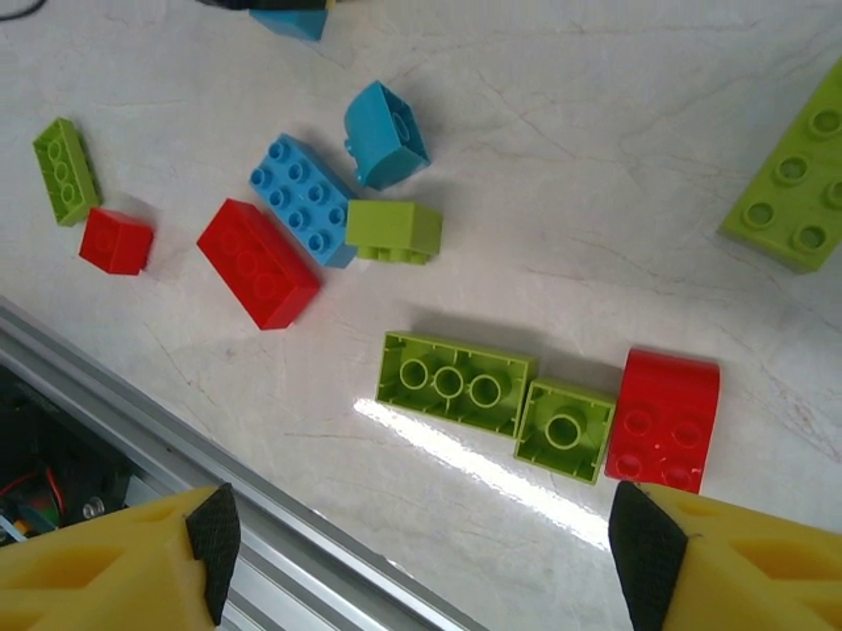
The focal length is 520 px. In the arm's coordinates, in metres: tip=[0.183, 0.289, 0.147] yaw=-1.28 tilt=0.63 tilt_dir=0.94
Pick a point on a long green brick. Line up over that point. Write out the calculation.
Long green brick: pixel (787, 213)
Where the gripper would land: (545, 412)
Error right in the picture ≈ 0.080 m
Error up in the picture ≈ 0.070 m
Picture right, in the arm's axes = (cos(yaw), sin(yaw)) = (cos(-1.28), sin(-1.28)) = (0.287, -0.958)
Picture up, in the arm's axes = (-sin(yaw), cos(yaw)) = (0.958, 0.287)
Move = error right × picture right + error up × picture up = 0.080 × (0.287, -0.958) + 0.070 × (0.958, 0.287) = (0.090, -0.057) m
New position = tip + move = (0.183, 0.289) + (0.090, -0.057) = (0.273, 0.232) m
Length of the move = √(0.090² + (-0.057)²) = 0.107 m
Already lined up (within 0.02 m)? 0.107 ≥ 0.02, so no
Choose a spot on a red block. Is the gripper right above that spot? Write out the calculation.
Red block: pixel (261, 268)
Where the gripper would land: (545, 412)
Error right in the picture ≈ -0.135 m
Error up in the picture ≈ 0.064 m
Picture right, in the arm's axes = (cos(yaw), sin(yaw)) = (cos(-1.28), sin(-1.28)) = (0.287, -0.958)
Picture up, in the arm's axes = (-sin(yaw), cos(yaw)) = (0.958, 0.287)
Move = error right × picture right + error up × picture up = -0.135 × (0.287, -0.958) + 0.064 × (0.958, 0.287) = (0.023, 0.148) m
New position = tip + move = (0.183, 0.289) + (0.023, 0.148) = (0.206, 0.437) m
Length of the move = √(0.023² + 0.148²) = 0.150 m
Lined up (within 0.02 m)? 0.150 ≥ 0.02, so no
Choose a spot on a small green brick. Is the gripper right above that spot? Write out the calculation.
Small green brick: pixel (387, 230)
Where the gripper would land: (545, 412)
Error right in the picture ≈ -0.059 m
Error up in the picture ≈ 0.074 m
Picture right, in the arm's axes = (cos(yaw), sin(yaw)) = (cos(-1.28), sin(-1.28)) = (0.287, -0.958)
Picture up, in the arm's axes = (-sin(yaw), cos(yaw)) = (0.958, 0.287)
Move = error right × picture right + error up × picture up = -0.059 × (0.287, -0.958) + 0.074 × (0.958, 0.287) = (0.054, 0.078) m
New position = tip + move = (0.183, 0.289) + (0.054, 0.078) = (0.237, 0.367) m
Length of the move = √(0.054² + 0.078²) = 0.095 m
Lined up (within 0.02 m)? 0.095 ≥ 0.02, so no
